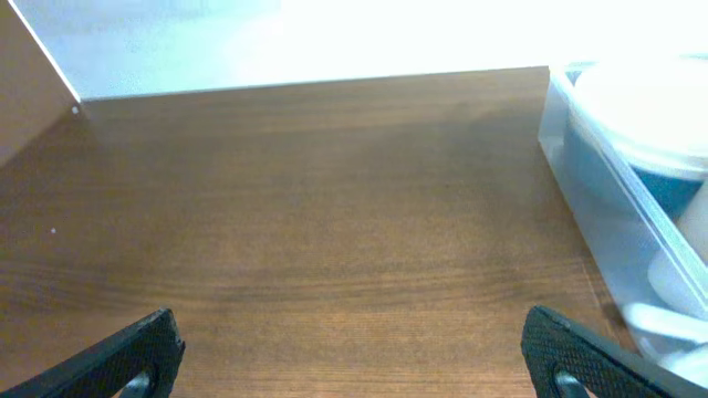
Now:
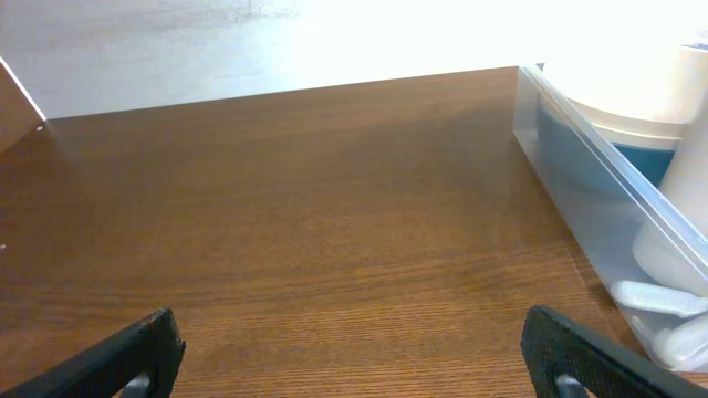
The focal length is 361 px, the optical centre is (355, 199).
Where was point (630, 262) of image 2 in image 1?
[644, 285]
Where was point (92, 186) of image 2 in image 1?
[128, 173]
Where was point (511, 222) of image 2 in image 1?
[531, 235]
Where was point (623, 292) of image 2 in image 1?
[635, 314]
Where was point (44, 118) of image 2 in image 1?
[79, 100]
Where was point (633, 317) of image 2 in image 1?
[642, 339]
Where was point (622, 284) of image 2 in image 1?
[634, 306]
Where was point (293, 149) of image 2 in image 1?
[320, 145]
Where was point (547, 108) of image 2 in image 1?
[575, 126]
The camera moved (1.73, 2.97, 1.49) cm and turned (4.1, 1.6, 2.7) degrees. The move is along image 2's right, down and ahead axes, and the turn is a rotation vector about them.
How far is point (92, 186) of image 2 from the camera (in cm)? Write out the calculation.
Same point in image 1: (128, 173)
Lens distortion: small
Corrected for the turn = (128, 173) rotated by (-4.1, -1.6, -2.7) degrees = (114, 210)
Shift in y = 210 - 186 = 24 px
Pixels from centre = 210 - 199 = 11 px
Depth = (focal length × move down - pixels from centre × move ahead) / shift = (361 × 2.97 - 11 × 1.49) / 24 = (1072.17 - 16.39) / 24 = 1055.78 / 24 = 44.0 cm
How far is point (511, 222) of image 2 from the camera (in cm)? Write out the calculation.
Same point in image 1: (531, 235)
Lens distortion: small
Corrected for the turn = (531, 235) rotated by (-4.1, -1.6, -2.7) degrees = (522, 253)
Shift in y = 253 - 222 = 31 px
Pixels from centre = 253 - 199 = 54 px
Depth = (focal length × move down - pixels from centre × move ahead) / shift = (361 × 2.97 - 54 × 1.49) / 31 = (1072.17 - 80.46) / 31 = 991.71 / 31 = 32.0 cm
